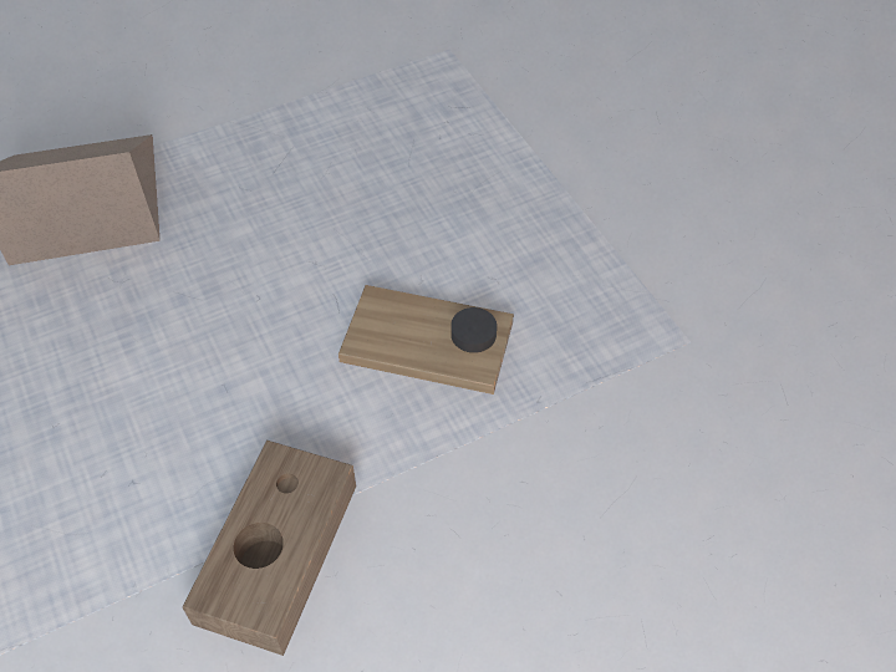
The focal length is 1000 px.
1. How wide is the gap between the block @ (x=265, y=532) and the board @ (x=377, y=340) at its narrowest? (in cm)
6.8 cm
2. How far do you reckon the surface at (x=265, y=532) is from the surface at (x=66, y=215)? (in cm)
22.6 cm
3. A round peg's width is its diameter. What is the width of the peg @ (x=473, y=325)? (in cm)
2.5 cm
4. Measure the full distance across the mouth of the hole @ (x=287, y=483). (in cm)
1.1 cm
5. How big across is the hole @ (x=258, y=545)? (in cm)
2.3 cm
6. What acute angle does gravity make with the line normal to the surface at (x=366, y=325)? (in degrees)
0 deg
